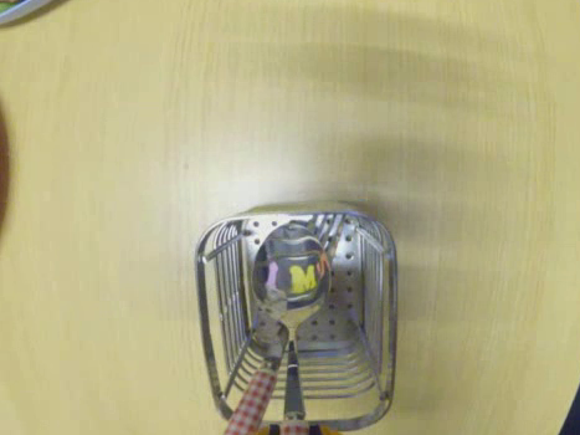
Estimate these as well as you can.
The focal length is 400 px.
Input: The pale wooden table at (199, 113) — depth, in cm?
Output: 25.9 centimetres
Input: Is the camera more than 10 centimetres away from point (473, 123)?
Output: Yes
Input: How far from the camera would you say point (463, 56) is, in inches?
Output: 9.8 inches
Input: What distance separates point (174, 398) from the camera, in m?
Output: 0.267 metres
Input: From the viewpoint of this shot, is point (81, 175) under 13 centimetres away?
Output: No
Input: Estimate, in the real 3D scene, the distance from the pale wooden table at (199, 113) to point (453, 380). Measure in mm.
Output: 289 millimetres
